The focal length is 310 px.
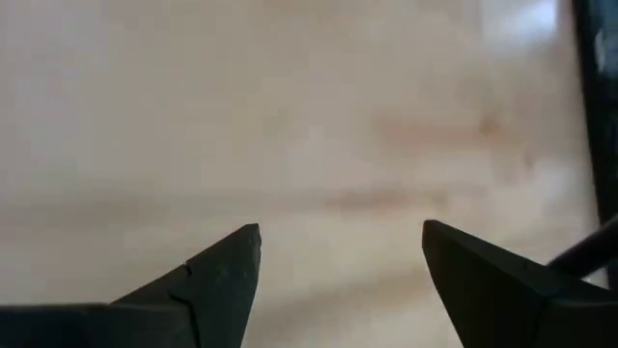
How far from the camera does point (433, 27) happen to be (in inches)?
9.36

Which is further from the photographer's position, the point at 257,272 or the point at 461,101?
the point at 461,101

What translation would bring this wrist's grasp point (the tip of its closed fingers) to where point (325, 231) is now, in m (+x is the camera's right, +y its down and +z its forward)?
(-0.003, 0.008, 0.049)

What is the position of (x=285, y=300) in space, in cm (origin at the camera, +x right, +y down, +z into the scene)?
(-1.2, 5.6, 14.1)

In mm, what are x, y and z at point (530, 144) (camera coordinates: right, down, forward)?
(228, -34, 322)

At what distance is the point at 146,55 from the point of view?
118 millimetres

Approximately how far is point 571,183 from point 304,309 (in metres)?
0.402

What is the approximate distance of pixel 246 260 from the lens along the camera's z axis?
0.290ft

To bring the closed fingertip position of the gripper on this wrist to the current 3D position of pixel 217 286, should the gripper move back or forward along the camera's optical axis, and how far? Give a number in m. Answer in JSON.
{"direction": "back", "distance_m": 0.039}

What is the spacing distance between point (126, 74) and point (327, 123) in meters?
0.094

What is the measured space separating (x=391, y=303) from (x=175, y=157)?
14.1 centimetres

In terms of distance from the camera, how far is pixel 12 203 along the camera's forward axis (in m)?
0.092

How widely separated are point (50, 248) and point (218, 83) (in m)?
0.084

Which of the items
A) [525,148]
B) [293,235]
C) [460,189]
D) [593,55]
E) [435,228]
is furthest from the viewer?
[593,55]

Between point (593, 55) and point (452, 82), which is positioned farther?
point (593, 55)

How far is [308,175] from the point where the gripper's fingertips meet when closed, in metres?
0.052

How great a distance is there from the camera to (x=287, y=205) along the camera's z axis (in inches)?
5.78

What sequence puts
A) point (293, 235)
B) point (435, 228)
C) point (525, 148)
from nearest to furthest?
point (435, 228) < point (293, 235) < point (525, 148)

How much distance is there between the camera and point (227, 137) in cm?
13.3

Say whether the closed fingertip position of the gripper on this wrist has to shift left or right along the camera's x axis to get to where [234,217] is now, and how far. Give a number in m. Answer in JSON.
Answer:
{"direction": "left", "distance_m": 0.043}

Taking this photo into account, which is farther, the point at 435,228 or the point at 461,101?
the point at 461,101

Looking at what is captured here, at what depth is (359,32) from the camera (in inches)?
7.44

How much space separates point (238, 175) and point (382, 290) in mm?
106

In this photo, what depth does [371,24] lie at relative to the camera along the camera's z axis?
19.6cm

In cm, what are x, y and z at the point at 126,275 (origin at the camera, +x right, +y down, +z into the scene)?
(-6.4, 3.4, 10.7)

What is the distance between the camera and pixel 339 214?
0.164 metres

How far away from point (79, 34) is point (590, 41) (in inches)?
23.63
